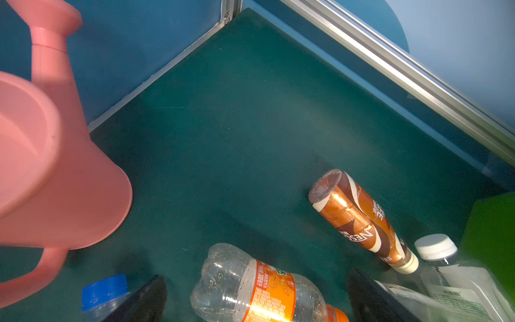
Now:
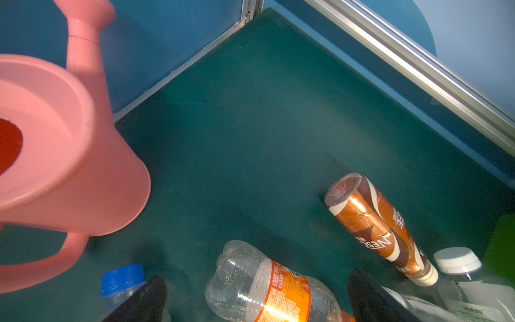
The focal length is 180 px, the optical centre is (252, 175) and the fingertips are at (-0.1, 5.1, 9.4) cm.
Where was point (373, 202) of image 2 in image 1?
[353, 197]
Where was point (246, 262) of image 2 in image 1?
[230, 264]
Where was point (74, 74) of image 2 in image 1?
[38, 85]
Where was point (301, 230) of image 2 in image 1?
[287, 228]
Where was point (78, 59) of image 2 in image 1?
[44, 69]
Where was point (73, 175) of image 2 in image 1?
[38, 191]
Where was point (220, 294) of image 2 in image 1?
[205, 298]
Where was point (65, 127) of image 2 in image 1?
[28, 140]
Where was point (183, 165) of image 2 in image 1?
[165, 171]
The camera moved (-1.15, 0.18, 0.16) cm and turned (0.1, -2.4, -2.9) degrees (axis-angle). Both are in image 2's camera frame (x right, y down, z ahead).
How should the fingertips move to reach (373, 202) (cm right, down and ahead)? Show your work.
In image 1: (353, 197)
Lens distortion: small
With the camera's turn undone = (353, 197) rotated by (-0.1, 2.4, 2.9) degrees = (362, 203)
Parallax in x = 362 - 373 = -11 px
Pixels from centre = 362 - 252 = 110 px
Depth = (focal length · move right - pixels from centre · move ahead) / parallax = (180 · (-1.15) - 110 · 0.16) / (-11) = (-207 - 17.6) / (-11) = -224.6 / (-11) = 20.4 cm
Right of the camera ≈ 13.7 cm
Down from the camera ≈ 2.9 cm
Offset = (right, down, depth) - fingertips = (13.7, 2.9, 20.4) - (-0.1, 5.1, 9.4) = (13.8, -2.2, 11.0) cm
Between the fingers? no
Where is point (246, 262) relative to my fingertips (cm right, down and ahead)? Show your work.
In image 1: (230, 264)
Lens distortion: small
With the camera's turn undone = (230, 264) rotated by (-0.1, 2.4, 2.9) degrees = (233, 263)
Parallax in x = 233 - 246 = -13 px
Pixels from centre = 233 - 252 = -19 px
Depth = (focal length · move right - pixels from centre · move ahead) / parallax = (180 · (-1.15) - (-19) · 0.16) / (-13) = (-207 - (-3.04)) / (-13) = -203.96 / (-13) = 15.7 cm
Right of the camera ≈ -0.5 cm
Down from the camera ≈ 7.0 cm
Offset = (right, down, depth) - fingertips = (-0.5, 7.0, 15.7) - (-0.1, 5.1, 9.4) = (-0.4, 1.9, 6.3) cm
Between the fingers? no
